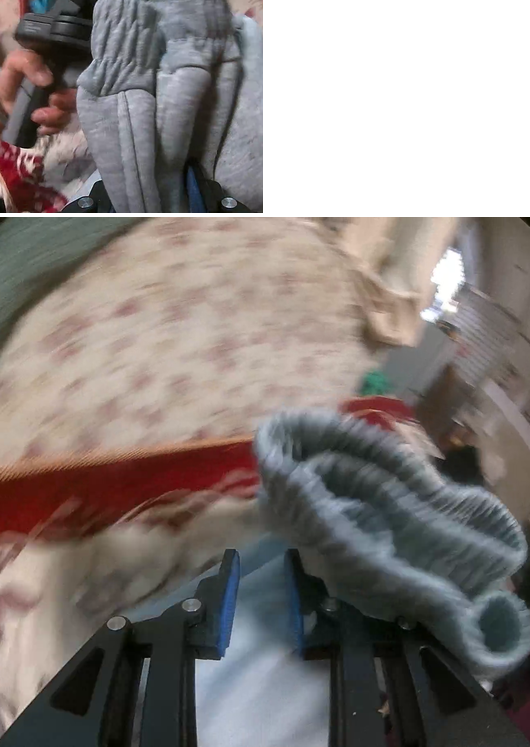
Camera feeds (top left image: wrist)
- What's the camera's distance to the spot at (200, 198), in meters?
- 0.077 m
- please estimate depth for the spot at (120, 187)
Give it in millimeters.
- 82 mm
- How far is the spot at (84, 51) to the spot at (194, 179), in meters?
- 0.119 m
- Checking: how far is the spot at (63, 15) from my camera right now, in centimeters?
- 15.9 cm
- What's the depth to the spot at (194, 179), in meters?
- 0.090 m
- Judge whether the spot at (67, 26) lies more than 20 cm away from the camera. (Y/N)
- N
